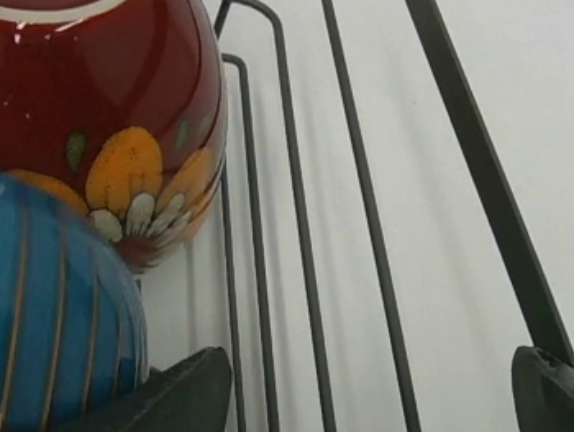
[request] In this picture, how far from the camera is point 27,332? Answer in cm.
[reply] roughly 10.1cm
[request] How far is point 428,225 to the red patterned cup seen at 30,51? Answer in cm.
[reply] roughly 20.1cm
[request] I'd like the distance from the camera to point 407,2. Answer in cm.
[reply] roughly 34.6cm
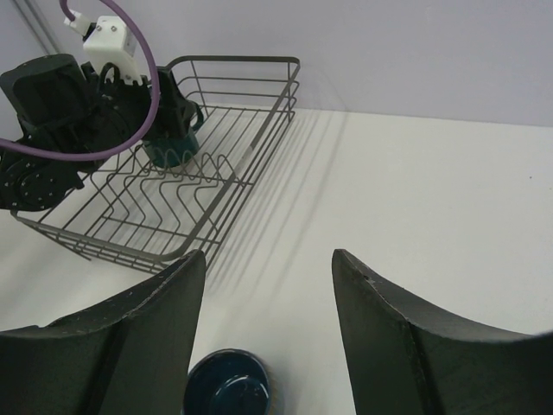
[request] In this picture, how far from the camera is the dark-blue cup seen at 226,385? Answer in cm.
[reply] roughly 32.7cm
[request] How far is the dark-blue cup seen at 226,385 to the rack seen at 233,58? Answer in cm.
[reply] roughly 51.0cm
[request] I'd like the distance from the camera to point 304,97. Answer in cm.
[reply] roughly 63.2cm
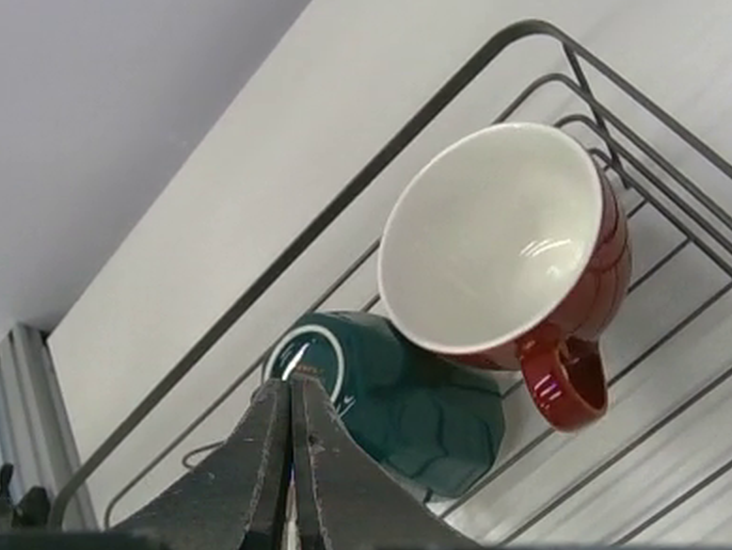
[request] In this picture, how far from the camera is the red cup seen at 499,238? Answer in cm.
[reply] roughly 37.6cm
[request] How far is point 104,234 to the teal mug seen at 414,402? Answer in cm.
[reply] roughly 54.2cm
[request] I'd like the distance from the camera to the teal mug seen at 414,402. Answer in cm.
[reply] roughly 33.5cm
